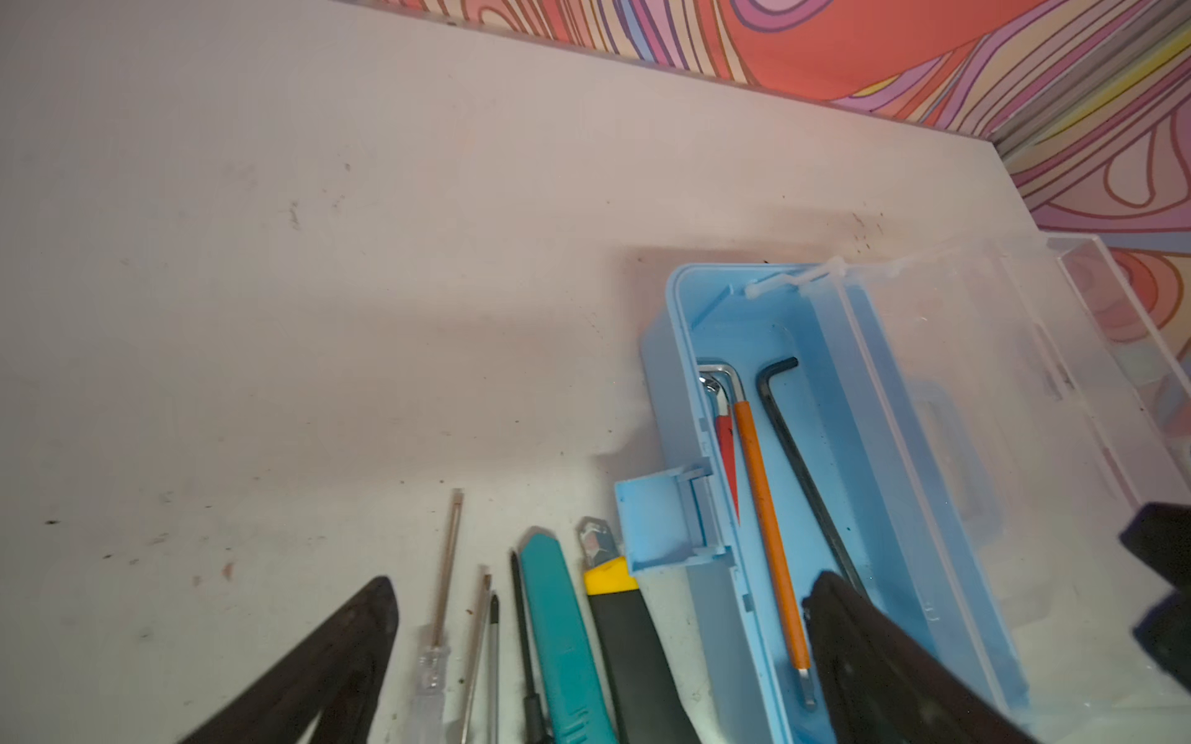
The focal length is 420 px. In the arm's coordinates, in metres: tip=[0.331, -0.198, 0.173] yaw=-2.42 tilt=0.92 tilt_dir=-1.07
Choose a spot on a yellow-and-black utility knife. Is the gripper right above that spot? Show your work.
Yellow-and-black utility knife: at (651, 717)
Spot straight below the gripper: (515, 583)
Error right in the image ≈ 0.074 m
Error up in the image ≈ -0.060 m
Image right, in the arm's axes = (cos(yaw), sin(yaw)) = (cos(-2.42), sin(-2.42)) = (-0.751, -0.661)
Image up, in the arm's axes = (-sin(yaw), cos(yaw)) = (0.661, -0.751)
Move = error right × image right + error up × image up = 0.074 × (-0.751, -0.661) + (-0.060) × (0.661, -0.751) = (-0.095, -0.004) m
New position = tip + move = (0.331, -0.198) + (-0.095, -0.004) = (0.236, -0.202) m
Distance to move = √((-0.095)² + (-0.004)²) = 0.095 m
Lined up (within 0.02 m)? 0.095 ≥ 0.02, so no
